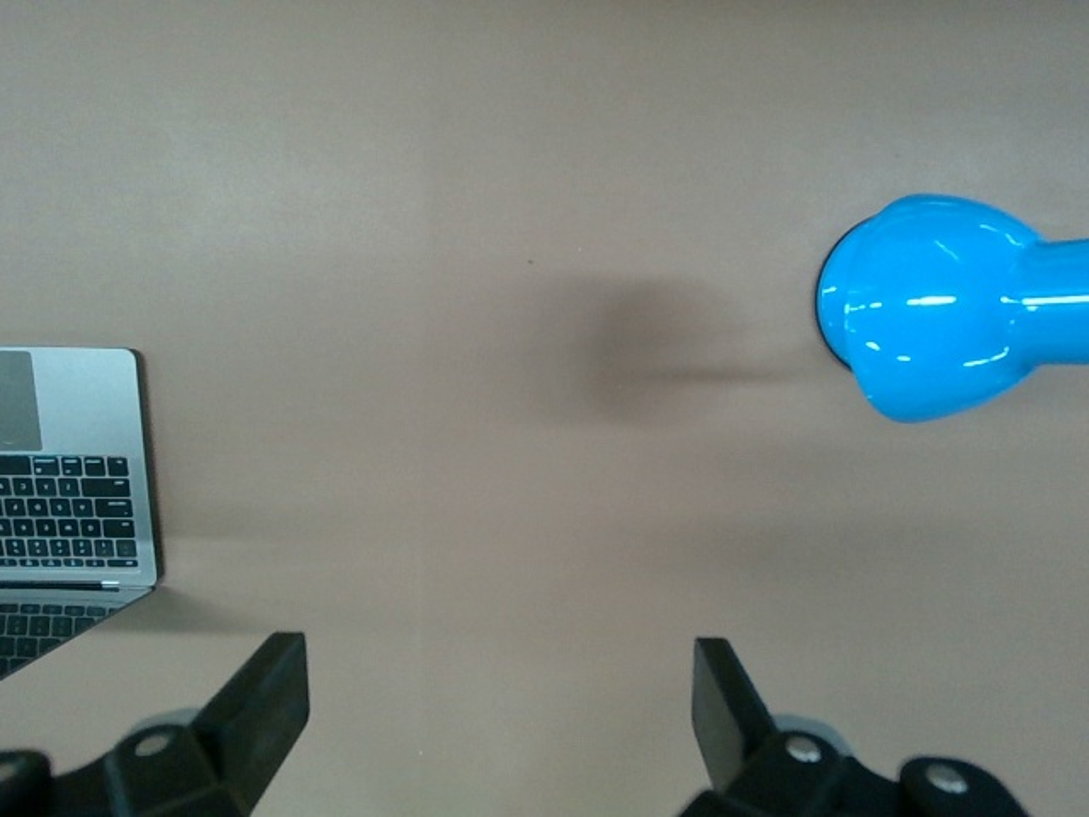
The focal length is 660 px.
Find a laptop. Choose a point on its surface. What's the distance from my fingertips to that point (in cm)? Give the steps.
Where the fingertips would meet: pixel (505, 650), depth ≈ 16.4 cm
Laptop: pixel (80, 560), depth ≈ 57.1 cm
Ahead = object depth - fingertip depth = 57.1 - 16.4 = 40.7 cm
Right of the fingertips ≈ -39.9 cm
Down from the fingertips ≈ 7.1 cm
Straight-line distance = √(ahead² + right² + down²) = √(40.7² + (-39.9)² + 7.1²) = 57.4 cm
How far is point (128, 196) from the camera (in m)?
0.527
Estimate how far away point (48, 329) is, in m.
0.544
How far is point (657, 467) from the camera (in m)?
0.575
